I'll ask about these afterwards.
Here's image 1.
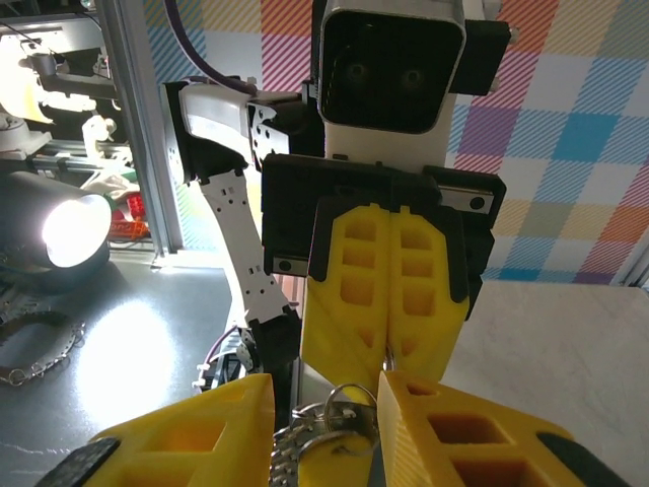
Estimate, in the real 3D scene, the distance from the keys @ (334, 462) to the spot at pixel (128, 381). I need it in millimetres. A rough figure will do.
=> 579
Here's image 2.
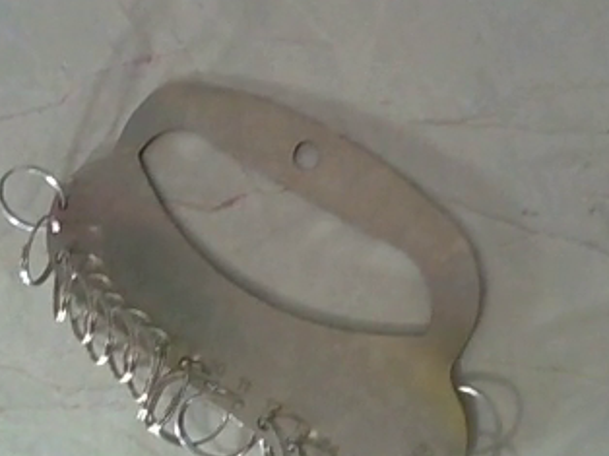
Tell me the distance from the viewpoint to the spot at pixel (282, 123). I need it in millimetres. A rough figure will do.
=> 216
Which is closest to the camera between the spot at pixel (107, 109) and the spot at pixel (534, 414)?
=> spot at pixel (534, 414)
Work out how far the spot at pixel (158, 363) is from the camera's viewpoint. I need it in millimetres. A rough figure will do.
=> 231
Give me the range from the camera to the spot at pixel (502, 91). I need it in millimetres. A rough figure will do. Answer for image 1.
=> 649
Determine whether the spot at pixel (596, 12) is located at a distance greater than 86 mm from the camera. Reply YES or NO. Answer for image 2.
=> YES
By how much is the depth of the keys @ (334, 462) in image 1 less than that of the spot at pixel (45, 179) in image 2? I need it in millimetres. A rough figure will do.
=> 141
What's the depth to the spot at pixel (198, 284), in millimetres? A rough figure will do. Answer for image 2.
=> 226
